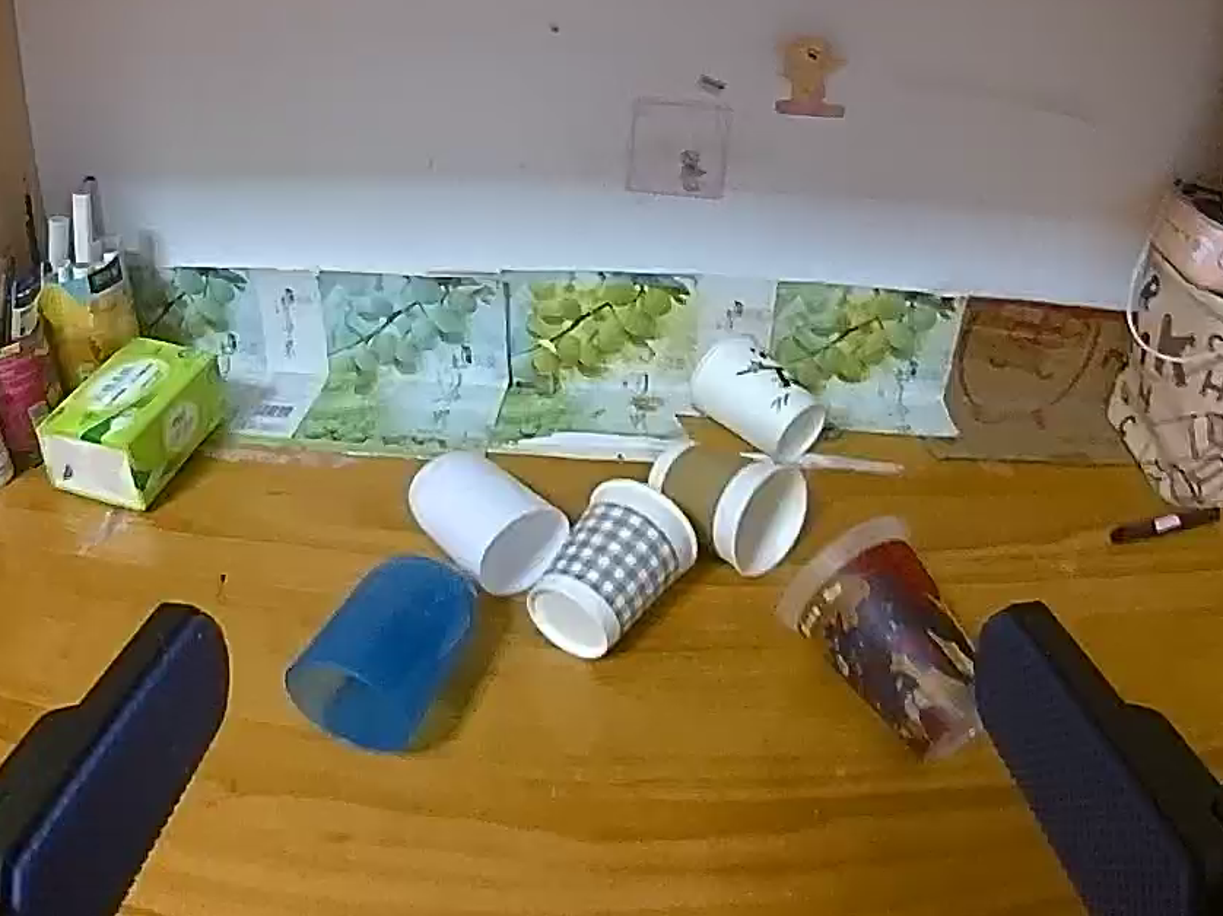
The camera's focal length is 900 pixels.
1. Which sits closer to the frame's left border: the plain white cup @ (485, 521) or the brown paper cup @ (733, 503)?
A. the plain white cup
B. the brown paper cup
A
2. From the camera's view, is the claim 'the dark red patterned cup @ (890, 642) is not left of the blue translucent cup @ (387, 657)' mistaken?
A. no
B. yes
A
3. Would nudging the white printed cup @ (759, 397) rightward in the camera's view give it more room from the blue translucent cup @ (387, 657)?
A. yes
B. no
A
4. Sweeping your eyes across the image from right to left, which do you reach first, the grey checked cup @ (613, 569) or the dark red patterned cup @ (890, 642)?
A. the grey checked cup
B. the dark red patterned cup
B
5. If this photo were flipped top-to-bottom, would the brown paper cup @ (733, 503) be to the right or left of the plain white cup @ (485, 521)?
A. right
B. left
A
